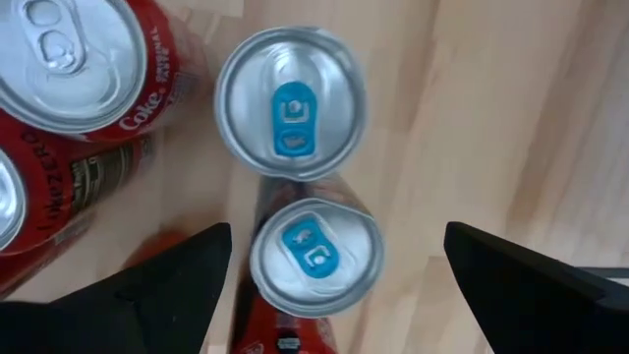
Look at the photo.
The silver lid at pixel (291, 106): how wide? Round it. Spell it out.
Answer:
Five centimetres
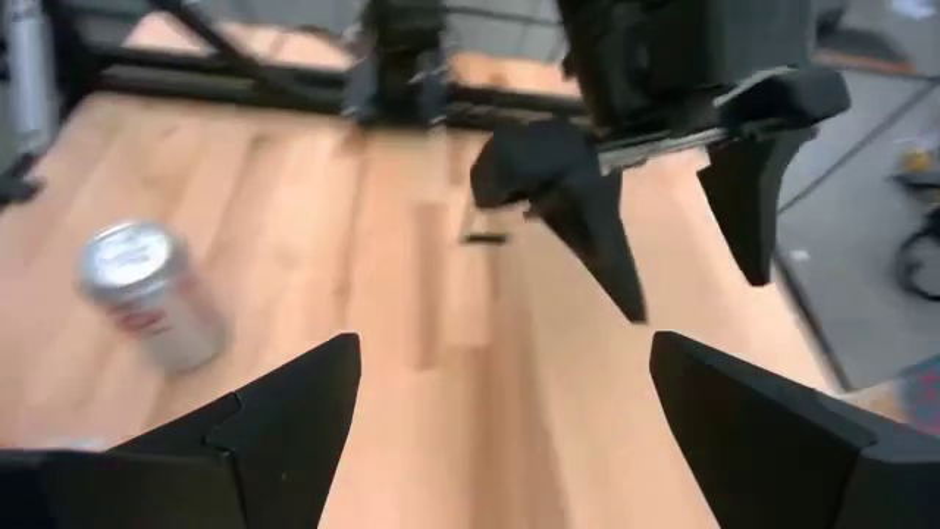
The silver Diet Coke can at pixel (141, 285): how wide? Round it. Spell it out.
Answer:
Six centimetres
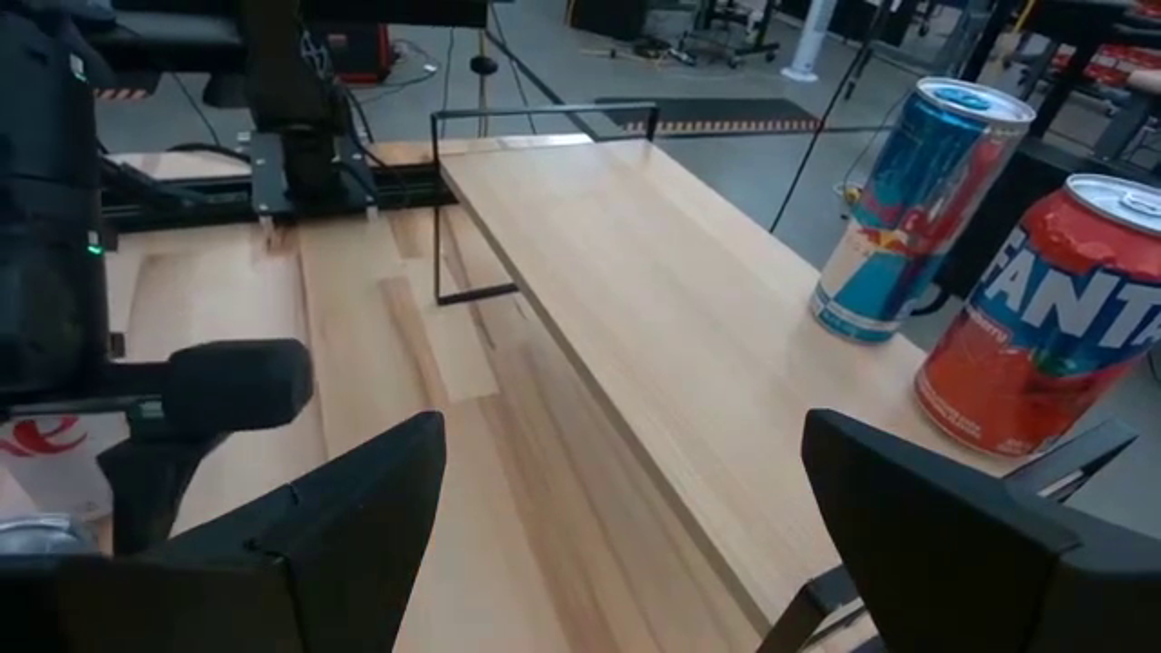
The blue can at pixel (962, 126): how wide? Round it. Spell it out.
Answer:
Five centimetres
